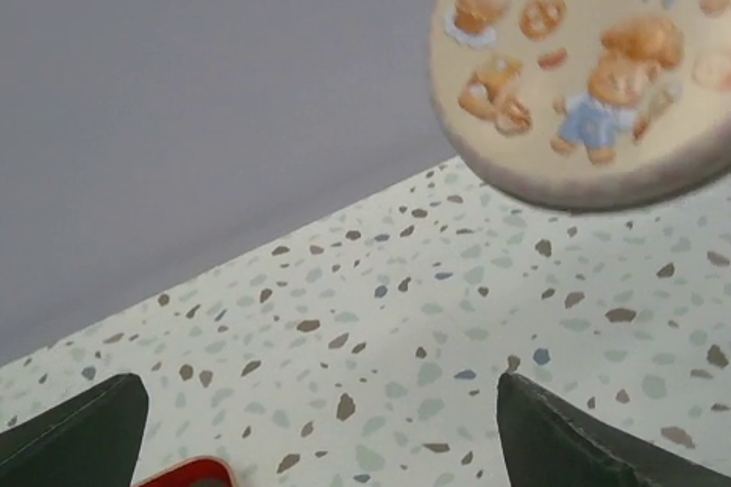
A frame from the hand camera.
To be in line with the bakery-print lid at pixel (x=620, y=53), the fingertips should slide 0.086 m right.
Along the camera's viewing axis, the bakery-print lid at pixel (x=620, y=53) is 0.174 m out.
